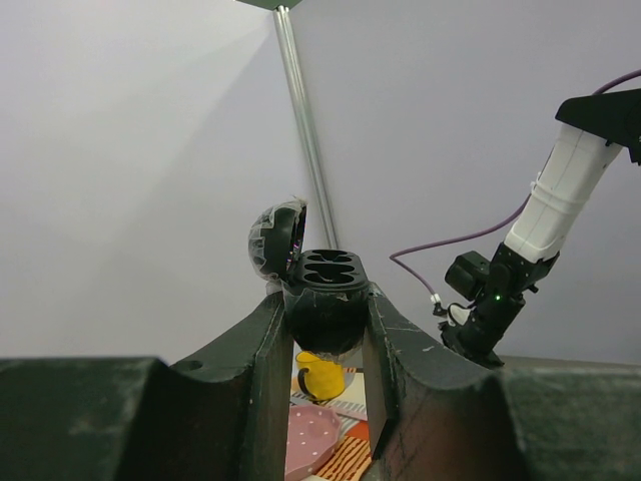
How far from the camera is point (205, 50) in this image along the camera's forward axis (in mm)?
875

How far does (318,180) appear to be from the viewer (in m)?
1.083

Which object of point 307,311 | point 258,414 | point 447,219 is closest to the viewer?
point 258,414

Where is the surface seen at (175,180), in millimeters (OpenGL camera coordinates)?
(-305, 122, -793)

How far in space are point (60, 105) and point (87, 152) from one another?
83 millimetres

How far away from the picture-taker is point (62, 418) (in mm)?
31

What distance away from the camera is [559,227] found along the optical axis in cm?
48.1

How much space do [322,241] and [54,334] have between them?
655mm

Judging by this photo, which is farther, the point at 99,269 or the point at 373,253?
the point at 373,253

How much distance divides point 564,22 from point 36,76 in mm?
879

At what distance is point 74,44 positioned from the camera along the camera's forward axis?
0.672 m

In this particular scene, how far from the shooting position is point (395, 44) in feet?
2.837

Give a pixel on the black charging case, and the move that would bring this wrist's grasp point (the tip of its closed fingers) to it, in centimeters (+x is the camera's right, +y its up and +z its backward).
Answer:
(324,298), offset (-0.1, 0.3, 3.5)

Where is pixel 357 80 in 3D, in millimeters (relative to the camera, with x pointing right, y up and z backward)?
(77, 392, -953)

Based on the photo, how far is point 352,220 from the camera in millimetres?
1060

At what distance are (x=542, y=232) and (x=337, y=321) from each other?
470mm

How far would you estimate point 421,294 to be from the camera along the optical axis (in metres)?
0.956

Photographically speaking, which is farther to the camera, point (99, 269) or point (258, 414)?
point (99, 269)
